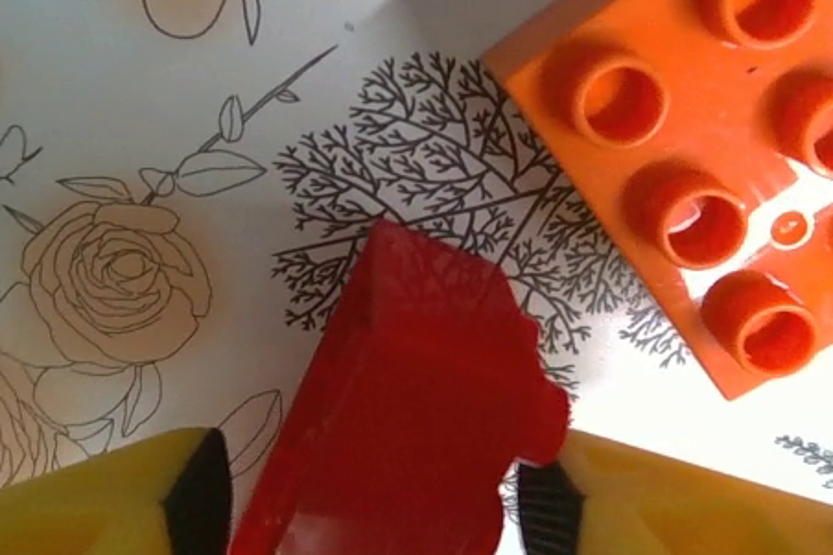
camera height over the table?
9 cm.
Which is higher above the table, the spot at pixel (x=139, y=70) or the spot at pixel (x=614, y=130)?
The spot at pixel (x=614, y=130).
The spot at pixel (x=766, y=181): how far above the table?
2 cm.
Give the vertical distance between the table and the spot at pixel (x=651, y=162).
2 cm.
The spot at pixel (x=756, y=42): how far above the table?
2 cm.
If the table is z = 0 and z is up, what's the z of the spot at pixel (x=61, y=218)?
0 cm.
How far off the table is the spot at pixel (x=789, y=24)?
2 cm.
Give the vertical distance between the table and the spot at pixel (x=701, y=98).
2 cm.
